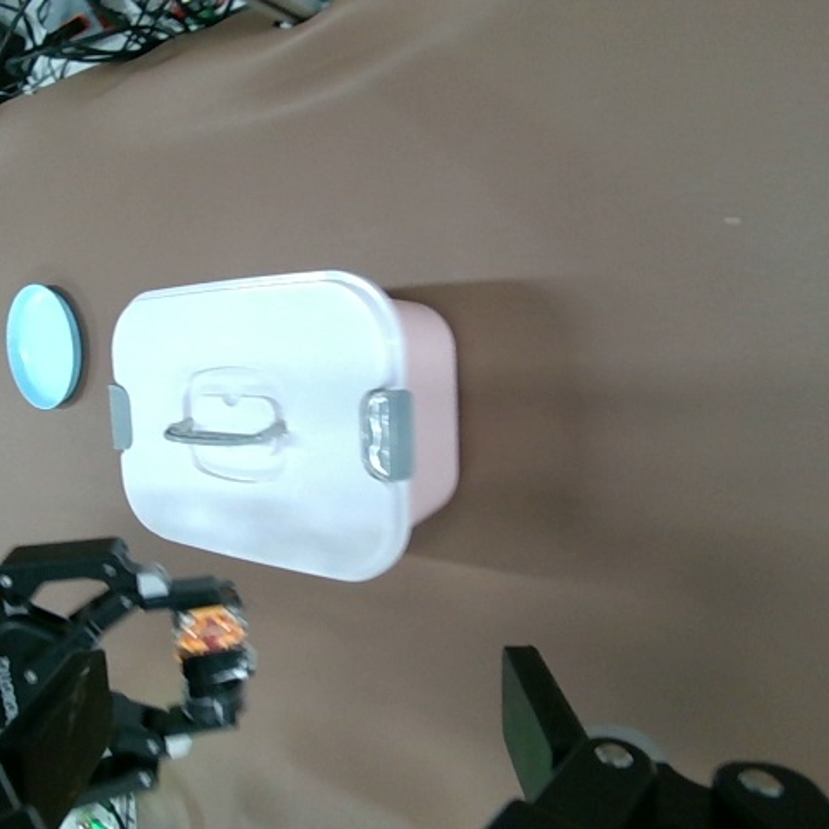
Q: Gripper needs to go left or right to reach the switch @ <211, 641>?
A: left
Q: With 10 centimetres more along my pointing direction, would I still be short of the switch @ <211, 641>? Write 1 for yes and 0 for no.
A: 1
